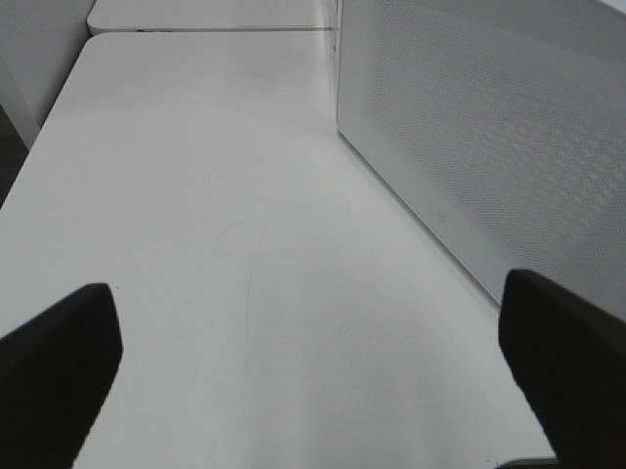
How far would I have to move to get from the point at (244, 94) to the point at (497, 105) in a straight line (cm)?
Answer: 36.0 cm
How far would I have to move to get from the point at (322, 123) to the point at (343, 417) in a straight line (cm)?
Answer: 33.5 cm
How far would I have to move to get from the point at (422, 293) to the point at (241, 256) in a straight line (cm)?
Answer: 16.4 cm
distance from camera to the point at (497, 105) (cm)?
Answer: 32.5 cm
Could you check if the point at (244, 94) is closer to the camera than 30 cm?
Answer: Nope
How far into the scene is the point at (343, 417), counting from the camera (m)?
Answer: 0.345 m
